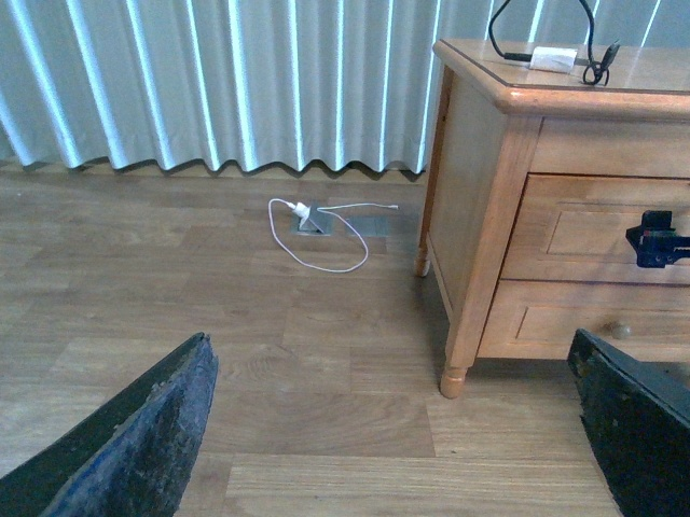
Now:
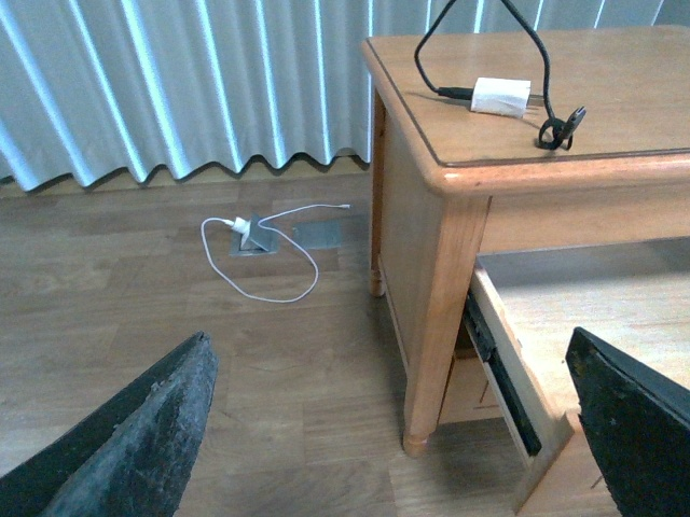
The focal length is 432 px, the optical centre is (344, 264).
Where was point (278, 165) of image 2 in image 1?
[336, 168]
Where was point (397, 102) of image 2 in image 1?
[469, 65]
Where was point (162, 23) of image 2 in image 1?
[256, 35]
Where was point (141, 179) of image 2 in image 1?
[215, 168]
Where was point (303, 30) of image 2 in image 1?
[374, 51]
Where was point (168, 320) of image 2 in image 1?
[233, 275]
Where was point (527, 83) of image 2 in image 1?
[575, 50]
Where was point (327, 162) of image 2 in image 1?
[379, 169]
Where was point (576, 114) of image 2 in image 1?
[610, 49]
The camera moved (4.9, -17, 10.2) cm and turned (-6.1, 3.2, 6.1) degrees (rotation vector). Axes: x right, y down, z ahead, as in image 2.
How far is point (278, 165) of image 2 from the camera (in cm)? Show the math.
In image 1: (336, 168)
Lens distortion: small
With the camera's turn undone = (336, 168) rotated by (6.1, -3.2, -6.1) degrees = (298, 121)
Disparity in y = 121 − 165 = -44 px
Pixels from centre = 121 − 264 = -143 px
Depth = (focal length × move down − pixels from centre × move ahead) / disparity = (432 × (-17) − (-143) × 10.2) / (-44) = (-7344 − (-1458.6)) / (-44) = -5885.4 / (-44) = 133.8 cm
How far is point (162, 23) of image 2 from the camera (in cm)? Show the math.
In image 1: (256, 35)
Lens distortion: small
With the camera's turn undone = (256, 35) rotated by (6.1, -3.2, -6.1) degrees = (195, -19)
Disparity in y = -19 − 23 = -42 px
Pixels from centre = -19 − 264 = -283 px
Depth = (focal length × move down − pixels from centre × move ahead) / disparity = (432 × (-17) − (-283) × 10.2) / (-42) = (-7344 − (-2886.6)) / (-42) = -4457.4 / (-42) = 106.1 cm
